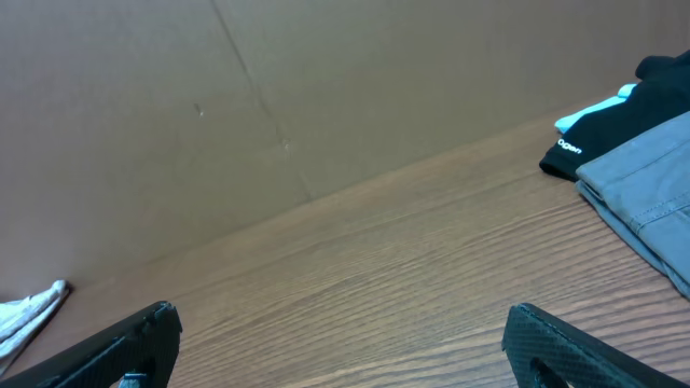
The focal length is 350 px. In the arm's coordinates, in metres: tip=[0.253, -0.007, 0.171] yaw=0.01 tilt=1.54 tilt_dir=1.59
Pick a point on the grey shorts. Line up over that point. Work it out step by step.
Grey shorts: at (633, 184)
Where the gripper would land: below the image
Offset right in the image ≈ 0.221 m
Offset up in the image ≈ 0.217 m
Image right, in the arm's axes = (cos(yaw), sin(yaw)) = (cos(0.01), sin(0.01)) = (1.000, 0.010)
Image up, in the arm's axes = (-sin(yaw), cos(yaw)) = (-0.010, 1.000)
Move = offset right × image right + offset up × image up = 0.221 × (1.000, 0.010) + 0.217 × (-0.010, 1.000) = (0.219, 0.219) m
Target = tip + move = (0.253, -0.007) + (0.219, 0.219) = (0.472, 0.212) m
Length of the move = √(0.219² + 0.219²) = 0.310 m
Already lined up (within 0.02 m)? 0.310 ≥ 0.02, so no
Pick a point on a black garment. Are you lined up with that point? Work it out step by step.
Black garment: at (607, 127)
Where the gripper would land: below the image
Offset right in the image ≈ 0.267 m
Offset up in the image ≈ 0.322 m
Image right, in the arm's axes = (cos(yaw), sin(yaw)) = (cos(0.01), sin(0.01)) = (1.000, 0.010)
Image up, in the arm's axes = (-sin(yaw), cos(yaw)) = (-0.010, 1.000)
Move = offset right × image right + offset up × image up = 0.267 × (1.000, 0.010) + 0.322 × (-0.010, 1.000) = (0.264, 0.325) m
Target = tip + move = (0.253, -0.007) + (0.264, 0.325) = (0.517, 0.318) m
Length of the move = √(0.264² + 0.325²) = 0.419 m
Lined up (within 0.02 m)? 0.419 ≥ 0.02, so no
